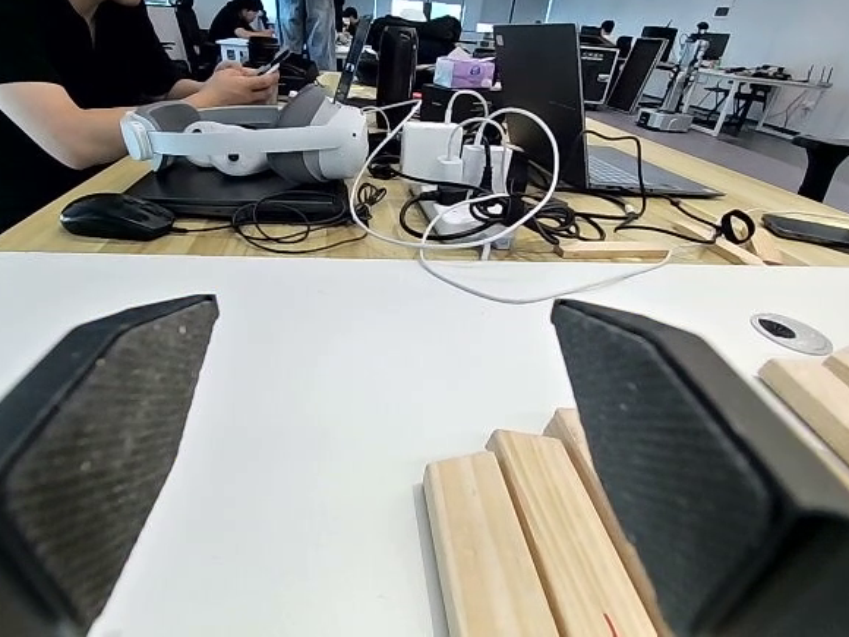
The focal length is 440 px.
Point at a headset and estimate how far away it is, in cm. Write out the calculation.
Position in the image: (311, 139)
Endpoints: (131, 153), (367, 127)
Size in pixels = √((367 − 131)² + (153 − 127)²) = 237 px
True size ≈ 26.6 cm
Distance = focal length × true size ÷ size in pixels = 440 × 26.6 ÷ 237 = 49.4 cm
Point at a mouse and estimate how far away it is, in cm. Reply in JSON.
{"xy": [106, 215], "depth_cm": 42.6}
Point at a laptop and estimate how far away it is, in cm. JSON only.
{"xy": [603, 174], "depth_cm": 75.7}
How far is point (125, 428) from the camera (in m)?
0.065
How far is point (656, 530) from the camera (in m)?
0.063
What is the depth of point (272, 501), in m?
0.209
